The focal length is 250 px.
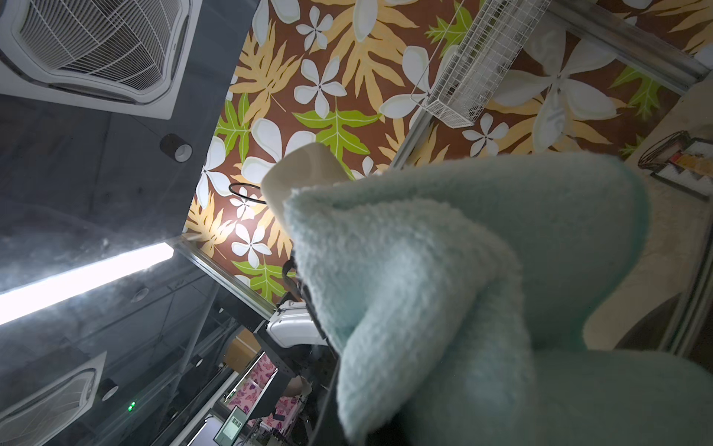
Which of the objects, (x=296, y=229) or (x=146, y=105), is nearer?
(x=296, y=229)

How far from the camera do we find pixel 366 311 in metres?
0.064

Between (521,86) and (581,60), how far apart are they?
0.118 m

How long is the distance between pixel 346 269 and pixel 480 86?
20.82 inches

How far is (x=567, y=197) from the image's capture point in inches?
2.65

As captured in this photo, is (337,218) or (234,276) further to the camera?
(234,276)

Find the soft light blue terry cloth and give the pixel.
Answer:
(463, 288)

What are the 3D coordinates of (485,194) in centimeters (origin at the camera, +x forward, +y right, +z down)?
(6.7, 3.5, -0.7)

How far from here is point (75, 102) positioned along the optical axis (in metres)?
1.455

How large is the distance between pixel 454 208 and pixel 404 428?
55mm

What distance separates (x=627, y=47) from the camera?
0.503 metres

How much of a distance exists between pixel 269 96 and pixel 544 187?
807mm

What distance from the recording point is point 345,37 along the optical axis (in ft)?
2.155

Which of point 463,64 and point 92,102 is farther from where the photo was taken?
point 92,102

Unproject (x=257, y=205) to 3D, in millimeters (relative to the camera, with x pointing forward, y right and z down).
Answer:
(812, -315, -52)

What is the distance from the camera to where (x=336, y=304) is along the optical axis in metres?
0.066

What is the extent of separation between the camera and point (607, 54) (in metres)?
0.534

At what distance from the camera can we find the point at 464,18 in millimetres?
584
